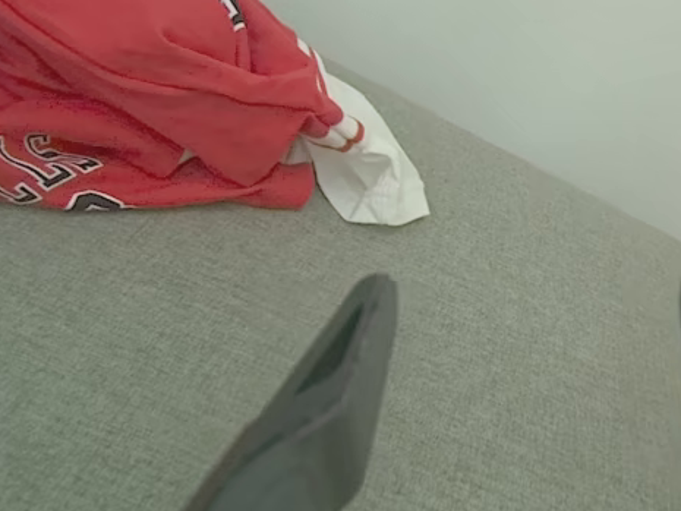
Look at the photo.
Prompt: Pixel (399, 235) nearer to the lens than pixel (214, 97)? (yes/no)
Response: no

